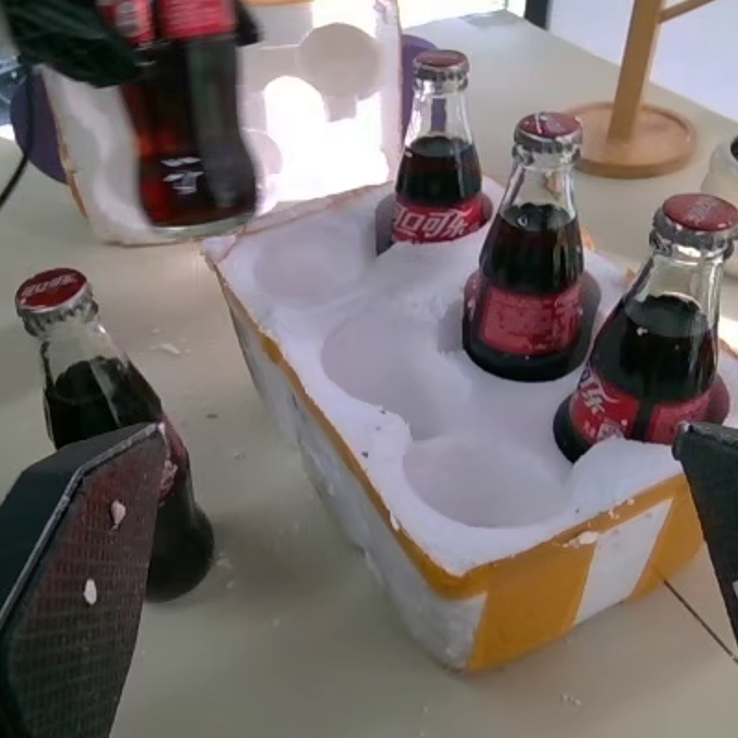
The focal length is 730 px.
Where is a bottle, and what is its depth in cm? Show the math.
Position in the image: (650, 374)
Opposite edges: (624, 438), (737, 213)
Size in pixels = sqrt((737 - 624)^2 + (438 - 213)^2) = 252 px
Physical size: about 9.4 cm
Depth = focal length * physical size / size in pixels = 730 * 9.4 / 252 = 27.2 cm
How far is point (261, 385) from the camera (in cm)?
43.2
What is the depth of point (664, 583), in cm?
35.1
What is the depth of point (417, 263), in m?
0.396
